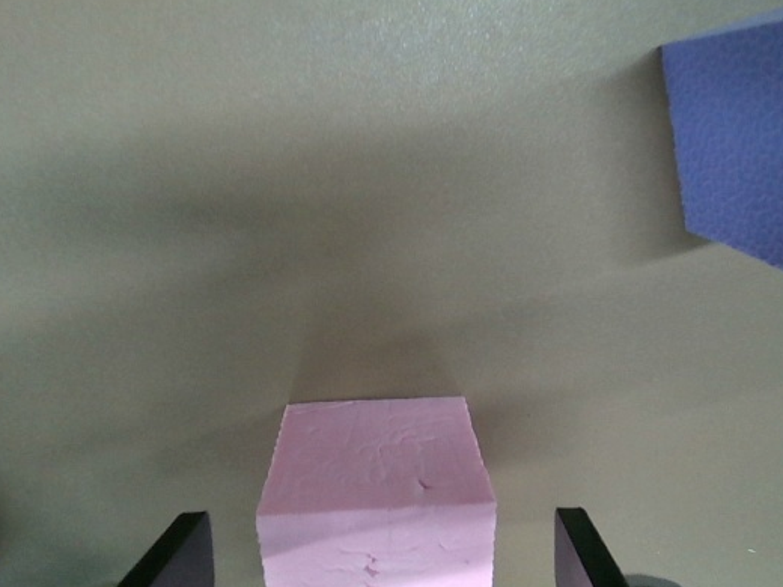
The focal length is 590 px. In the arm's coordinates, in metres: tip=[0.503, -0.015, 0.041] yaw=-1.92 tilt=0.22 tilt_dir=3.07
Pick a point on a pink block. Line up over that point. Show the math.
Pink block: pixel (377, 509)
Going straight down, the gripper lands at: (383, 519)
Error right in the image ≈ -0.001 m
Error up in the image ≈ 0.015 m
Image right, in the arm's axes = (cos(yaw), sin(yaw)) = (cos(-1.92), sin(-1.92)) = (-0.342, -0.940)
Image up, in the arm's axes = (-sin(yaw), cos(yaw)) = (0.940, -0.342)
Move = error right × image right + error up × image up = -0.001 × (-0.342, -0.940) + 0.015 × (0.940, -0.342) = (0.014, -0.004) m
Goal = tip + move = (0.503, -0.015) + (0.014, -0.004) = (0.517, -0.019) m
Distance to move = √(0.014² + (-0.004)²) = 0.015 m
Already lined up (within 0.02 m)? 0.015 < 0.02, so yes
